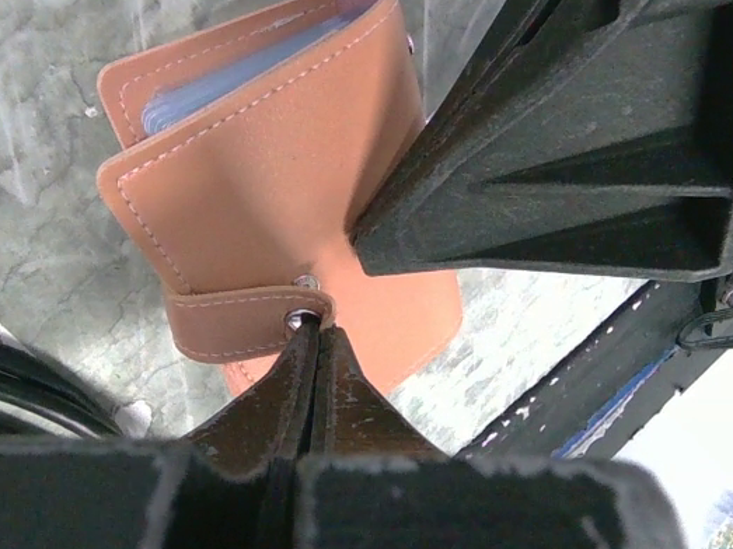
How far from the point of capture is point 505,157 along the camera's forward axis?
12.4 cm

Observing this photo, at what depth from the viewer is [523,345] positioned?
0.265m

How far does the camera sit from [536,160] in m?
0.124

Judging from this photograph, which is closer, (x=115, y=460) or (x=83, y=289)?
(x=115, y=460)

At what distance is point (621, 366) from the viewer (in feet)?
1.088

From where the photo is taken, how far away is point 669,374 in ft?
1.212

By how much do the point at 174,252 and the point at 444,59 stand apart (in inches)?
3.75

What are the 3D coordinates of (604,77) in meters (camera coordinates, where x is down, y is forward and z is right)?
(-0.036, 0.111, 0.043)

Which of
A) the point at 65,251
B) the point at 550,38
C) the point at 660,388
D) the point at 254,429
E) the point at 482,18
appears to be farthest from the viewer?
the point at 660,388

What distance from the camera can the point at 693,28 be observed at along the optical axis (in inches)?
4.11

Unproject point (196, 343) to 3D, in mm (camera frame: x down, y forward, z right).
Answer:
(16, 141, -40)

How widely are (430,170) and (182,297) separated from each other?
0.061m

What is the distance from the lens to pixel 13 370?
132mm

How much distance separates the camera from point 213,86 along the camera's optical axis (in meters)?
0.127

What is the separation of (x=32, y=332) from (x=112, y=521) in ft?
0.403

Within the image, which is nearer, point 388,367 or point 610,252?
point 610,252

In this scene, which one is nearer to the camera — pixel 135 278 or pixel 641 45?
pixel 641 45

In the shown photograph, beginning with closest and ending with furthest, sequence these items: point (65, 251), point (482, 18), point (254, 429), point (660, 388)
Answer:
point (254, 429)
point (65, 251)
point (482, 18)
point (660, 388)

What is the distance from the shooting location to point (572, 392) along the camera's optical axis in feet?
1.022

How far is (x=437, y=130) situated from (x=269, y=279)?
5.1 cm

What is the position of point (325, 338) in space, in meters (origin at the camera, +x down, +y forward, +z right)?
(0.014, 0.131, -0.009)

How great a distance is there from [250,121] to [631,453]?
368 mm

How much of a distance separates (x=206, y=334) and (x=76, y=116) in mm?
55
